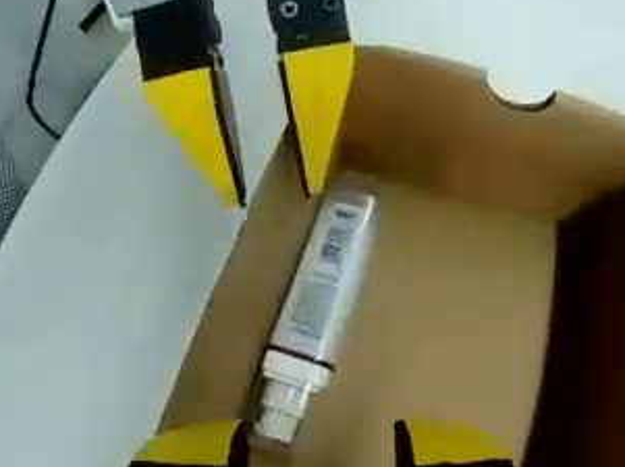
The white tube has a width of 2.6 centimeters.
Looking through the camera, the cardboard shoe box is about 19.4 centimeters away.
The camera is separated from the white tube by 17.5 centimeters.
